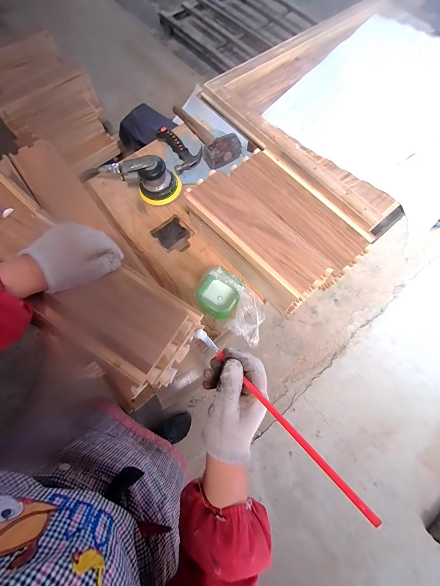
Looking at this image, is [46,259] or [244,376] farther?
[46,259]

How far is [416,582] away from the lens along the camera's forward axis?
1.040m

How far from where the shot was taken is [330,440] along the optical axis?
45.39 inches

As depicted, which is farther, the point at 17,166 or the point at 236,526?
the point at 17,166

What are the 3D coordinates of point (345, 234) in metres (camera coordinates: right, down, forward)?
(0.265, -0.123, 0.523)

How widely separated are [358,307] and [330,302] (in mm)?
152

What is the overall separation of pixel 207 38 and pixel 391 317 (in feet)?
7.821

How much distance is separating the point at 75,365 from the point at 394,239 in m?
1.941

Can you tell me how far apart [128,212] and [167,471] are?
0.627 m

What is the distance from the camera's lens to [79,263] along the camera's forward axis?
34.2 centimetres

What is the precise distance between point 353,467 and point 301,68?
1.586 meters

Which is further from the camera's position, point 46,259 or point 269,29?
point 269,29

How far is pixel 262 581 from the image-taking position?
3.646 ft

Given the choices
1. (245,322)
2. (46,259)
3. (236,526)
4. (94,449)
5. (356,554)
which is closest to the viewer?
(236,526)

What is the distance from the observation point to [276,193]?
557 mm

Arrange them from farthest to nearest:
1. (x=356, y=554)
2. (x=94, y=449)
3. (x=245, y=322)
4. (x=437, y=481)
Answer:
1. (x=437, y=481)
2. (x=356, y=554)
3. (x=245, y=322)
4. (x=94, y=449)

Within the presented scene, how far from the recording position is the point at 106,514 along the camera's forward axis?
254 mm

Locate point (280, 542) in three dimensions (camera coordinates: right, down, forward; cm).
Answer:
(26.3, 108.2, 107.9)

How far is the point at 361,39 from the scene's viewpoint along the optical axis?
31.29 inches

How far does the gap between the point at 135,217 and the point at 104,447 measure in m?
0.529

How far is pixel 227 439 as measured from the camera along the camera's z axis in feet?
0.888

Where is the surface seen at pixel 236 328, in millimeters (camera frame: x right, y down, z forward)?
(36, 79, 551)

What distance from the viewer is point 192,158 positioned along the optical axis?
700mm
